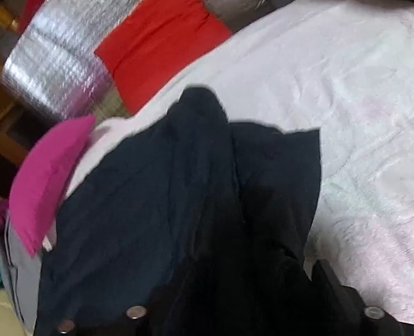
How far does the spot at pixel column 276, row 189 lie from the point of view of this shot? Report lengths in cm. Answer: Roughly 15.7 cm
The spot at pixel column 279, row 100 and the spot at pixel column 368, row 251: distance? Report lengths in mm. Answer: Roughly 203 mm
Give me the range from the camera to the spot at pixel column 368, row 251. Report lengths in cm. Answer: Roughly 12.7 cm
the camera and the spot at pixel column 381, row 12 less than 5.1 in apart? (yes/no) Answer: No
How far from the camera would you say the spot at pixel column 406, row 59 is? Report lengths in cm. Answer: Roughly 19.0 cm
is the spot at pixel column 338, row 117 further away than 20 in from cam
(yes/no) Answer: No
